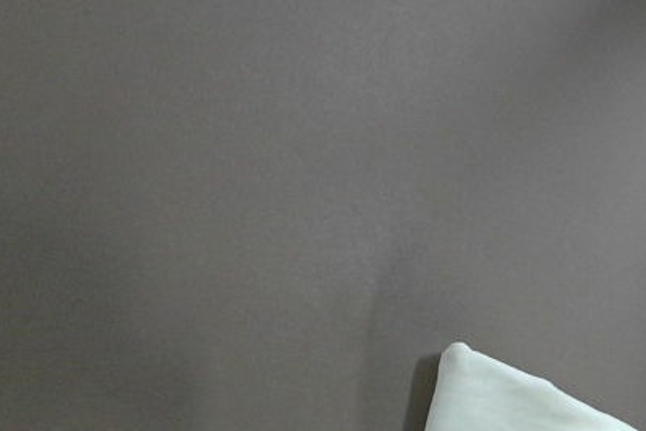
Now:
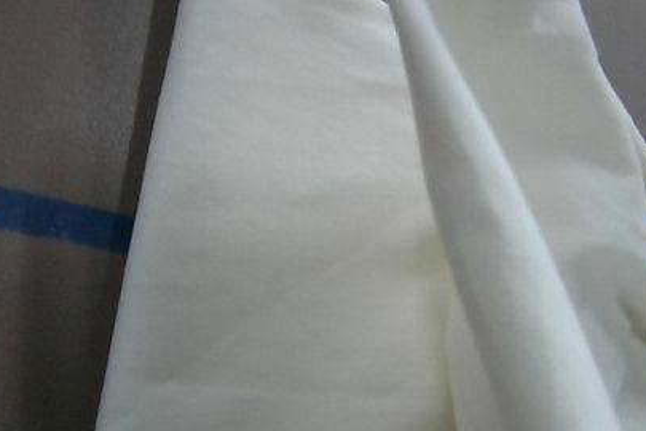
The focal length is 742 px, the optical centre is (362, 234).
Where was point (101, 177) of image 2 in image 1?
out of view
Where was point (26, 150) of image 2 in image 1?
out of view
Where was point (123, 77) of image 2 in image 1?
out of view
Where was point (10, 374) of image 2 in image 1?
out of view
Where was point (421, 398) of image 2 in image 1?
out of view
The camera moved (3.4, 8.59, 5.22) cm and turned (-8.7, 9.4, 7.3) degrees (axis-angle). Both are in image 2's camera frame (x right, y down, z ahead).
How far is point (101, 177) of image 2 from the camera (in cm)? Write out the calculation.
Match in image 1: out of view, so can't triangulate
Depth by eye ≈ 18.2 cm
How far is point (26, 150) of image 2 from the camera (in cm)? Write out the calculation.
Match in image 1: out of view, so can't triangulate
Depth by eye ≈ 17.2 cm
